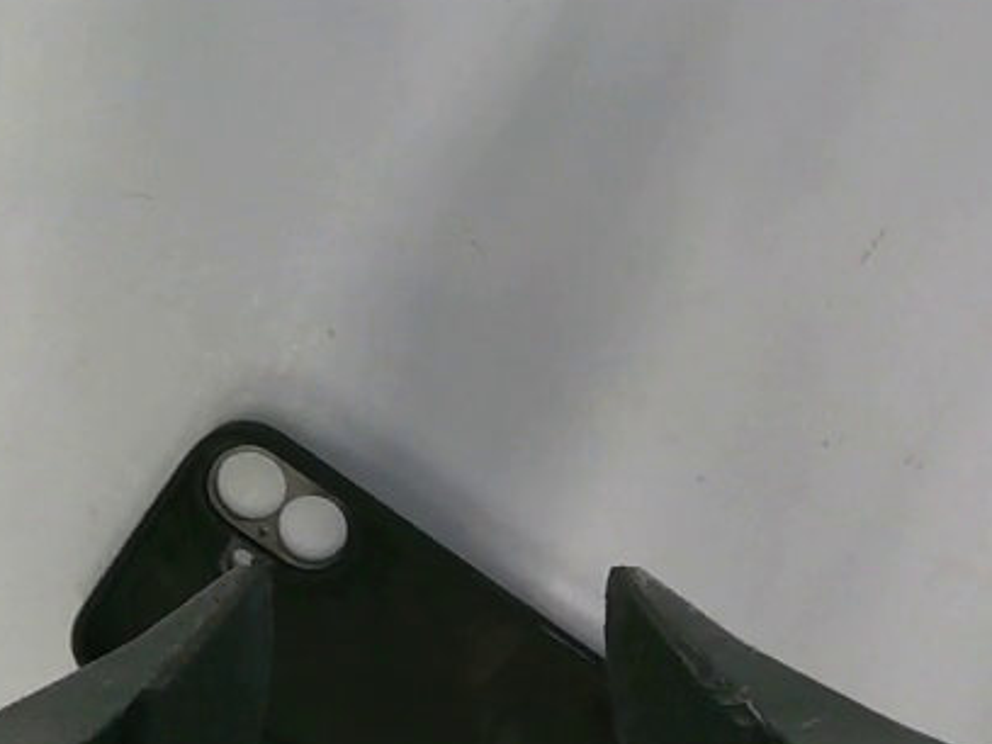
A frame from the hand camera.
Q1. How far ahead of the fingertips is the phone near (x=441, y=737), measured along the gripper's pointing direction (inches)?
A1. 0.7

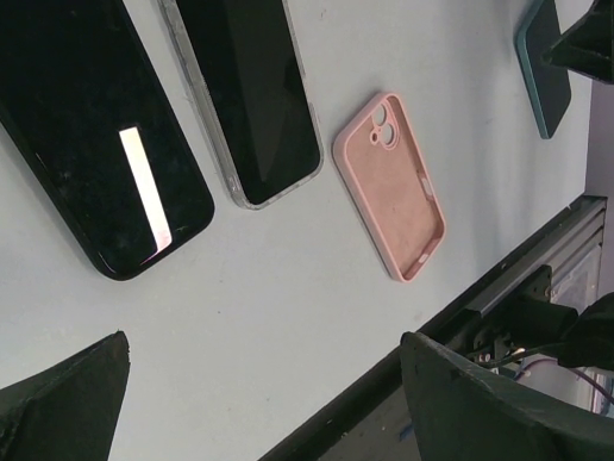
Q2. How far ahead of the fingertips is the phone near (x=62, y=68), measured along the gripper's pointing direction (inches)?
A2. 5.0

